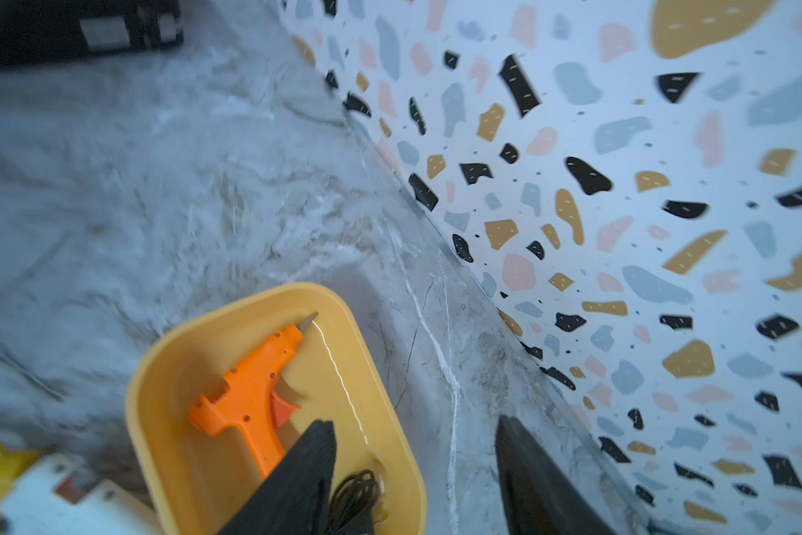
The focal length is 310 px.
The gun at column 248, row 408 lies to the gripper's left.
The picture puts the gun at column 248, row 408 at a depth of two hundred fifty-five millimetres.
